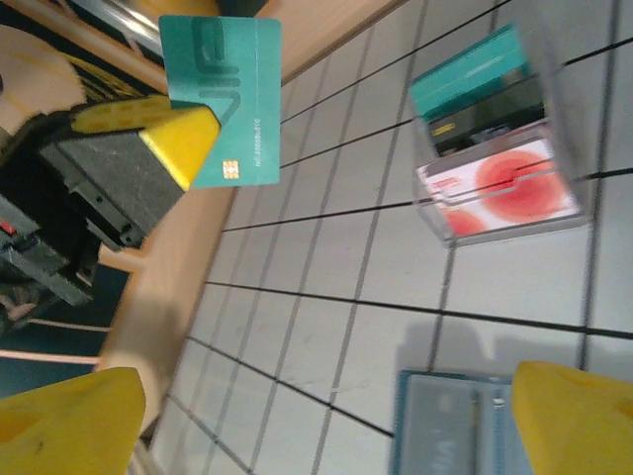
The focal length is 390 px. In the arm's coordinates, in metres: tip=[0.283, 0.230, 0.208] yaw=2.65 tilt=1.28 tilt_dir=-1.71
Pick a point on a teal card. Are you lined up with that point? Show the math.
Teal card: at (223, 100)
Where the gripper would land, going straight down: (626, 462)
Offset right in the image ≈ -0.040 m
Offset up in the image ≈ 0.143 m
Image right, in the arm's axes = (cos(yaw), sin(yaw)) = (cos(2.65), sin(2.65)) = (-0.882, 0.472)
Image up, in the arm's axes = (-sin(yaw), cos(yaw)) = (-0.472, -0.882)
Move = offset right × image right + offset up × image up = -0.040 × (-0.882, 0.472) + 0.143 × (-0.472, -0.882) = (-0.032, -0.145) m
New position = tip + move = (0.283, 0.230) + (-0.032, -0.145) = (0.251, 0.085) m
Length of the move = √((-0.032)² + (-0.145)²) = 0.148 m
Lined up (within 0.02 m)? 0.148 ≥ 0.02, so no
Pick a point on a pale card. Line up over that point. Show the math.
Pale card: at (504, 188)
Where the gripper would land, going straight down: (626, 462)
Offset right in the image ≈ 0.012 m (measured parallel to the ground, though from here the point appears left of the landing spot)
Offset up in the image ≈ 0.154 m
Image right, in the arm's axes = (cos(yaw), sin(yaw)) = (cos(2.65), sin(2.65)) = (-0.882, 0.472)
Image up, in the arm's axes = (-sin(yaw), cos(yaw)) = (-0.472, -0.882)
Move = offset right × image right + offset up × image up = 0.012 × (-0.882, 0.472) + 0.154 × (-0.472, -0.882) = (-0.083, -0.130) m
New position = tip + move = (0.283, 0.230) + (-0.083, -0.130) = (0.200, 0.100) m
Length of the move = √((-0.083)² + (-0.130)²) = 0.154 m
Already lined up (within 0.02 m)? 0.154 ≥ 0.02, so no
